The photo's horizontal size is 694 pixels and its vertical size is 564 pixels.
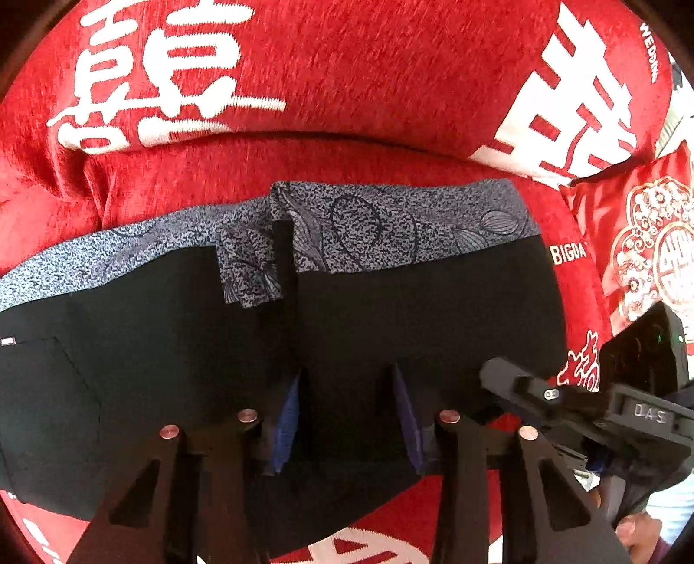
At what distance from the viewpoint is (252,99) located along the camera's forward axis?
0.398 feet

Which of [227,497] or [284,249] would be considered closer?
[227,497]

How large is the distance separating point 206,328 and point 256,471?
0.253 ft

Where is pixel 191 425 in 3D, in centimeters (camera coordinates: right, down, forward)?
(-7.9, 6.5, 10.6)

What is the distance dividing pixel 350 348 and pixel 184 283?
91mm

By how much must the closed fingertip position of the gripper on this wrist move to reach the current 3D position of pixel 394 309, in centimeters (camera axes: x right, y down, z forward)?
(2.3, -2.8, 0.2)

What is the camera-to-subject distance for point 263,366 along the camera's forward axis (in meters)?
0.116

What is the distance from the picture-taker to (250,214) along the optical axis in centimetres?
13.1

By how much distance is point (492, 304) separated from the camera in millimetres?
150

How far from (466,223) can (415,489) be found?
18.8 centimetres

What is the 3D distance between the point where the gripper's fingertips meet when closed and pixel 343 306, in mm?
30

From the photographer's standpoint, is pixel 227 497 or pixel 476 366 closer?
pixel 227 497

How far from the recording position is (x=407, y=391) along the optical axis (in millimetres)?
94

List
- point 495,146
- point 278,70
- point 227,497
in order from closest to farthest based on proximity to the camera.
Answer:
point 227,497 < point 278,70 < point 495,146

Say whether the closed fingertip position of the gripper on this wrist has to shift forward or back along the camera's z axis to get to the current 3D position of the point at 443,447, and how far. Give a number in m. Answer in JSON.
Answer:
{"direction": "back", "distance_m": 0.063}

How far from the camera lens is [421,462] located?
2.57 inches

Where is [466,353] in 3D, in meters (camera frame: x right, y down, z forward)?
(0.066, 0.032, 0.137)

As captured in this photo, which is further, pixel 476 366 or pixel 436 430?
pixel 476 366

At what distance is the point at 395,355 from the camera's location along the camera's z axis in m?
0.126

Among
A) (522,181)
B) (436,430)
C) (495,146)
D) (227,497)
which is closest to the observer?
(227,497)

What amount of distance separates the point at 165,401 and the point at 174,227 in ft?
0.309

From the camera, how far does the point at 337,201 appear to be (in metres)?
0.140

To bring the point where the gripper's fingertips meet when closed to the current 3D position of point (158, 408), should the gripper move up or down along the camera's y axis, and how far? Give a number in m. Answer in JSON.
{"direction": "down", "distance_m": 0.024}

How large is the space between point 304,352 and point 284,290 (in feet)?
0.101

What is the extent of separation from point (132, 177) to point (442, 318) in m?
0.256

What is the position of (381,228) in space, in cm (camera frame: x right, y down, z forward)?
(1.8, -3.7, 14.2)

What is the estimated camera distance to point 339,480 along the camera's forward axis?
0.371 ft
